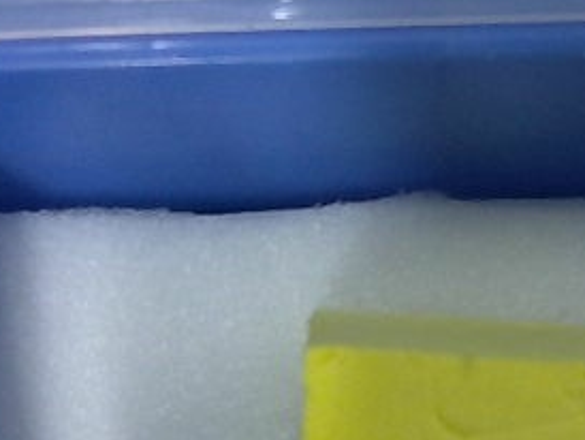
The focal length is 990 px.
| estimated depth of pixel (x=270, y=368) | 18.7 cm. |
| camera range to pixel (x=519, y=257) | 18.5 cm. |
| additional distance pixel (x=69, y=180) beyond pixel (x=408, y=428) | 5.1 cm. |
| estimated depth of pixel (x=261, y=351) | 18.7 cm. |
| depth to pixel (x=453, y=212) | 18.7 cm. |
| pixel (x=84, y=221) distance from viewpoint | 19.1 cm. |
